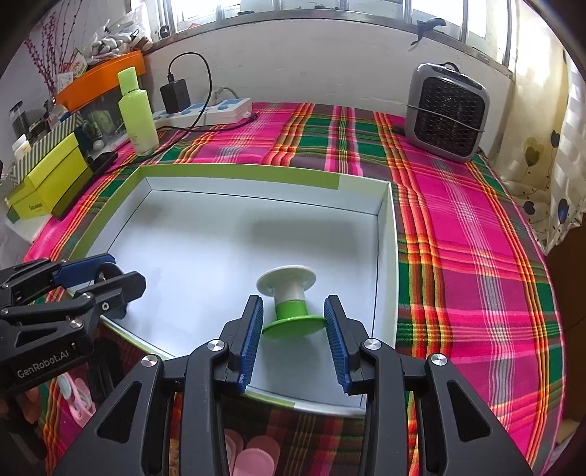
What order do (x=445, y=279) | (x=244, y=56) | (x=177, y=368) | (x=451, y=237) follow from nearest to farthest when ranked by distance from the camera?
(x=177, y=368)
(x=445, y=279)
(x=451, y=237)
(x=244, y=56)

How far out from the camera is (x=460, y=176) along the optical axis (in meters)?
0.229

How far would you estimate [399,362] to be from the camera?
0.063m

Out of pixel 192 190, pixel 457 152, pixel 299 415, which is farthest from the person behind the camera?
pixel 457 152

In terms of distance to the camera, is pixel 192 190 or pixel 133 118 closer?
pixel 192 190

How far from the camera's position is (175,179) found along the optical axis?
0.198 meters

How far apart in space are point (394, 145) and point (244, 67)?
0.391 meters

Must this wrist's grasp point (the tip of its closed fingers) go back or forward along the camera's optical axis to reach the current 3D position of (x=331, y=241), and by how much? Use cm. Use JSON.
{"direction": "forward", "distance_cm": 3.4}

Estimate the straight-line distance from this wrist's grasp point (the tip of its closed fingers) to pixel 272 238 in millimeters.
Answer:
58

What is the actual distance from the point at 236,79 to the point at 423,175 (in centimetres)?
46.7

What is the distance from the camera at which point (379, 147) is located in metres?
0.262

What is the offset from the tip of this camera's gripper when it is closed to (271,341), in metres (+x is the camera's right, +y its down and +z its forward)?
(-0.013, 0.018, -0.008)

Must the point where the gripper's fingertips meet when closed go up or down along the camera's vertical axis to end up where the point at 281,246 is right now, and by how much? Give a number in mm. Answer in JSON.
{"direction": "up", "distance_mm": 36}

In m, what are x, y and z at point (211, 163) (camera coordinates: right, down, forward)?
(-0.070, -0.072, 0.179)

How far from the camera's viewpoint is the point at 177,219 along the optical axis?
0.608 feet

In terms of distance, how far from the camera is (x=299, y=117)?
33.0 centimetres

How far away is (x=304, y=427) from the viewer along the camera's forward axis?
0.296ft

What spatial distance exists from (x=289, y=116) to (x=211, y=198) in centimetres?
22.7

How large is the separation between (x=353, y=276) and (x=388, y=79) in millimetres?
466

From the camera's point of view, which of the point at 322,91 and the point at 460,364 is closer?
the point at 460,364

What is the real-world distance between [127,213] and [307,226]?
0.591 ft

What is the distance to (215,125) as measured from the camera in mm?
329

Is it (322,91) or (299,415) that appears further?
(322,91)

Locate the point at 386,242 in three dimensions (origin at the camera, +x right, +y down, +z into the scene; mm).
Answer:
(62, -2, 137)

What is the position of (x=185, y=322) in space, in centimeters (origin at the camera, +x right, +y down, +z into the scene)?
(-6.9, 5.0, 12.9)

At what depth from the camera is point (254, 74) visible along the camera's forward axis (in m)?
0.406

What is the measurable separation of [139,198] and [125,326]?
138mm
